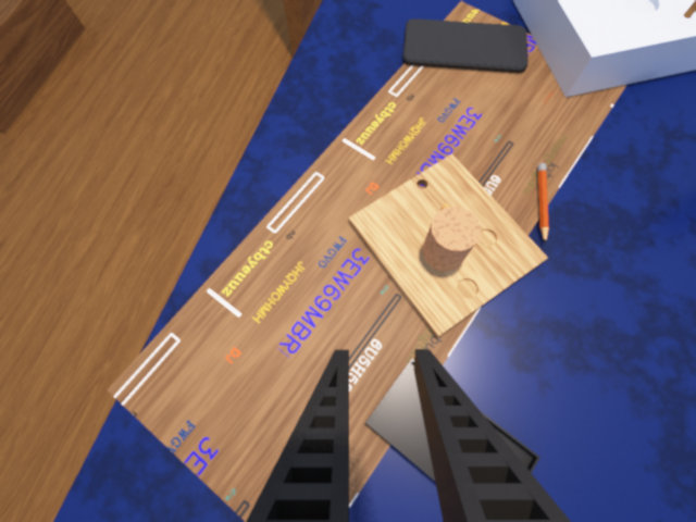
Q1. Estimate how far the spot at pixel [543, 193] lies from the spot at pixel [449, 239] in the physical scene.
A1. 14.5 cm

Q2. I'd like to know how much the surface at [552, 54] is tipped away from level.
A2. 90°

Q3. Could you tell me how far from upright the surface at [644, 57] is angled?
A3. 0°

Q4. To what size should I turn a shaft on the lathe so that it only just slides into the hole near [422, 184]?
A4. 1.1 cm

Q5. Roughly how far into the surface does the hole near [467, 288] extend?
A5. 0.4 cm

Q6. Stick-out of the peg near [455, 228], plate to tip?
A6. 5.2 cm

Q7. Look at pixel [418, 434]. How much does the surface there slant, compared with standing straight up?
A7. 90°

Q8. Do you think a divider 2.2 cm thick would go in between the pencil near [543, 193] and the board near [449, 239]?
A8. nope

